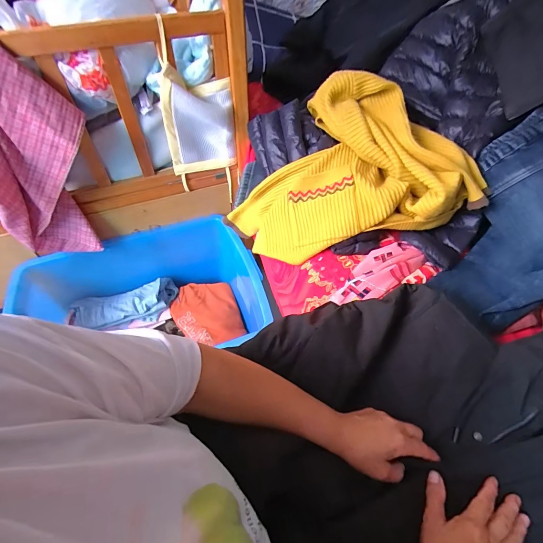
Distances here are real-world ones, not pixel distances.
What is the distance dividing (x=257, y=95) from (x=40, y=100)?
57.1cm

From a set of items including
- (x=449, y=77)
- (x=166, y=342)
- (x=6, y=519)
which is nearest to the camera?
(x=6, y=519)

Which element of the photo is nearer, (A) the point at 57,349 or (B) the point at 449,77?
(A) the point at 57,349

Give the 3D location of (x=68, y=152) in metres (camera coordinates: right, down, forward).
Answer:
(-0.393, -0.230, 0.623)

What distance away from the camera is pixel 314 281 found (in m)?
0.664

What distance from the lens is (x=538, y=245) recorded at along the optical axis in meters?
0.604

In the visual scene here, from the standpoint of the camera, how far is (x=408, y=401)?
0.464 metres

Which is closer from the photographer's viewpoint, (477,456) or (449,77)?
(477,456)

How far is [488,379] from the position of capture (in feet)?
1.531

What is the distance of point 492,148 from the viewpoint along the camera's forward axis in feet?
2.105

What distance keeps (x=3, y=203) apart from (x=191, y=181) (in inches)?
15.78

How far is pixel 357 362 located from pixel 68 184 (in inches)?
29.70

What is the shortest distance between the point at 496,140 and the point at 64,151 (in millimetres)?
843

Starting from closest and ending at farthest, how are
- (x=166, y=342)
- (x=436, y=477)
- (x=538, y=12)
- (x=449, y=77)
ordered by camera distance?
(x=166, y=342)
(x=436, y=477)
(x=538, y=12)
(x=449, y=77)

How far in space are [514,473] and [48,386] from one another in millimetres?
539

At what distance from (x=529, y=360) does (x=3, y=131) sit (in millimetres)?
922

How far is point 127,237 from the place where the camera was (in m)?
0.920

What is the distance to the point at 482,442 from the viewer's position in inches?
17.15

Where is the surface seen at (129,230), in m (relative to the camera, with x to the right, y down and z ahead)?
(-0.400, -0.115, 0.906)

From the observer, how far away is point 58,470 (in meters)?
0.182

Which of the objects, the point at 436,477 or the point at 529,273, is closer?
the point at 436,477

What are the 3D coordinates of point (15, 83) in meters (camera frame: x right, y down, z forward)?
(-0.424, -0.311, 0.532)

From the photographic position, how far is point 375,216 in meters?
0.632
